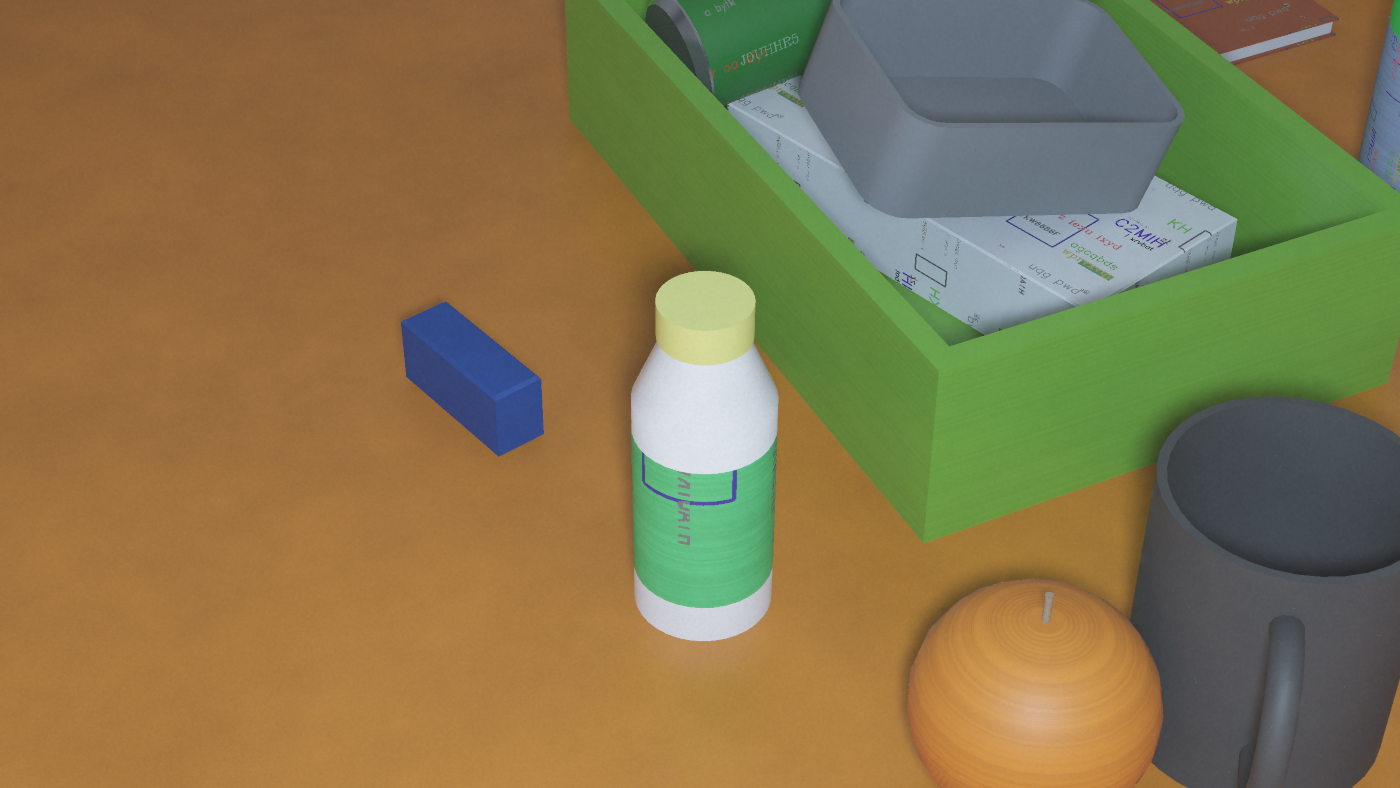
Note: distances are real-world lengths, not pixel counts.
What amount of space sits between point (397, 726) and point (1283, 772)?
26.8 centimetres

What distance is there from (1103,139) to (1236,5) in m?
0.260

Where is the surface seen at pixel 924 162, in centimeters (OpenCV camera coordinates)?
(7.9, -8.1, 79.7)

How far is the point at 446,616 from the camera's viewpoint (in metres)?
0.748

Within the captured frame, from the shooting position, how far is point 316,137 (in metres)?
0.973

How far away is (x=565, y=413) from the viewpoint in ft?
2.723

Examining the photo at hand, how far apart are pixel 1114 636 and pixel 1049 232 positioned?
0.779 feet

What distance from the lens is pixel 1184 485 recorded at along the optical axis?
2.285ft

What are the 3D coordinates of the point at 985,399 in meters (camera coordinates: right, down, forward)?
(0.094, 0.002, 0.748)

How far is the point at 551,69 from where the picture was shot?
101.7cm

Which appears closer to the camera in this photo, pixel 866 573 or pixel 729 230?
pixel 866 573

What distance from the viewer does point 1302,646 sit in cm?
62.7

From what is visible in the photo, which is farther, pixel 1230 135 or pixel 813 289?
pixel 1230 135

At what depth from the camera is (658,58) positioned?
0.879 m

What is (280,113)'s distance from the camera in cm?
98.7

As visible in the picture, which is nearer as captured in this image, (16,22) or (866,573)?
(866,573)

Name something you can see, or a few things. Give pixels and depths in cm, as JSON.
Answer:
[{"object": "tray", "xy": [988, 85], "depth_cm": 89.1}, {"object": "bottle", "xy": [704, 463], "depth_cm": 69.2}]

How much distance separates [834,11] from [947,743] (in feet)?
0.974
